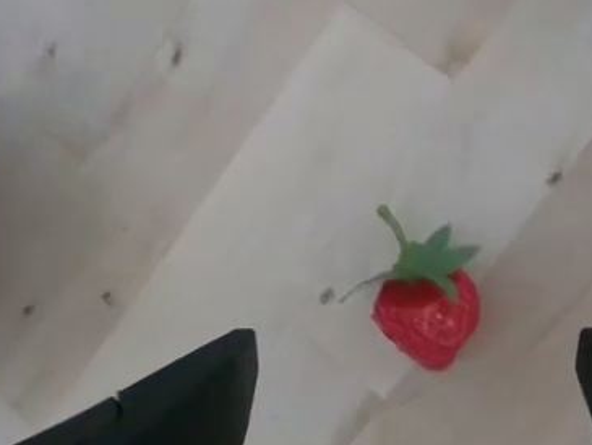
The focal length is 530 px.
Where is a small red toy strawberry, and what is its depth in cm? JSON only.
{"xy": [428, 306], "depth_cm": 15.0}
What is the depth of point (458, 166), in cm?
17.2
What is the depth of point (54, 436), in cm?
6.3
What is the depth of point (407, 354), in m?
0.162
